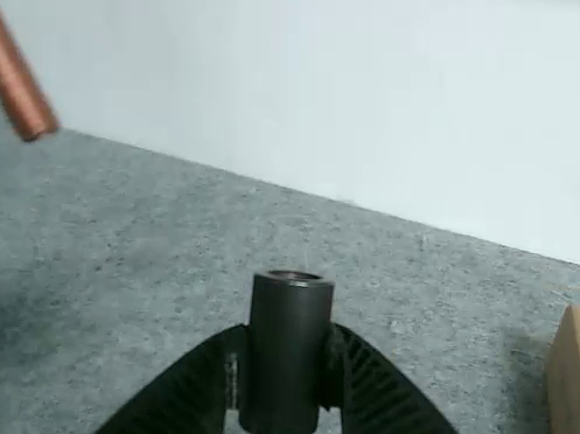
estimated 3D distance, the spot at pixel x=92, y=235 to the spot at pixel x=146, y=127: 20.0 cm.
the spot at pixel x=512, y=289 to the spot at pixel x=127, y=433 straight line: 36.6 cm.
the spot at pixel x=146, y=127 distance from viewpoint: 59.3 cm.
Distance (the spot at pixel x=258, y=398, the spot at pixel x=565, y=90): 38.0 cm.
proximity winner the spot at pixel x=127, y=433 vs the spot at pixel x=258, y=398: The spot at pixel x=127, y=433.
depth reading for the spot at pixel x=6, y=289: 35.6 cm.
the spot at pixel x=512, y=289 depth estimate: 39.3 cm.
